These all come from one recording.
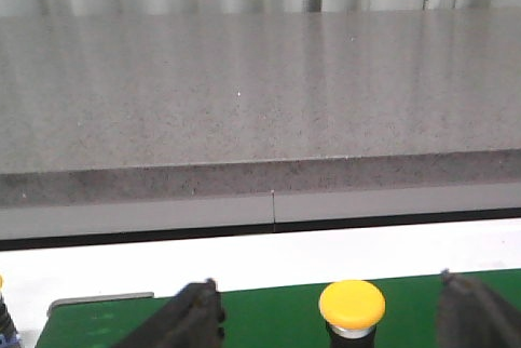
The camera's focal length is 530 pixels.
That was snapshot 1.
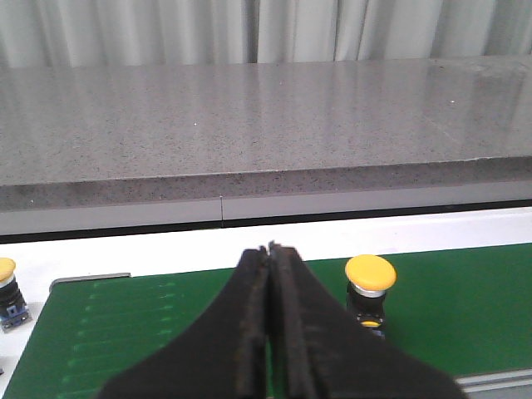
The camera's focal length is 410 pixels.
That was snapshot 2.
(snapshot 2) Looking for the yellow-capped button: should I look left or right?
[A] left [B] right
B

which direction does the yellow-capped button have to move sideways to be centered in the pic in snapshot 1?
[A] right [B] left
B

